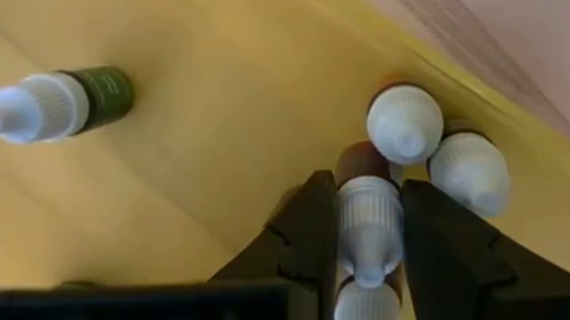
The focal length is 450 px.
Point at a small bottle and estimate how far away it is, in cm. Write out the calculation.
Location: (60, 103)
Edge pixels: (49, 74), (57, 140)
Size in the image = sqrt((57 - 49)^2 + (140 - 74)^2) = 66 px
Physical size ≈ 1.8 cm
Depth = focal length * physical size / size in the image = 450 * 1.8 / 66 = 12.3 cm
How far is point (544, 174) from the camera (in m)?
0.14
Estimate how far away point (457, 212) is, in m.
0.08
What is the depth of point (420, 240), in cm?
8.2
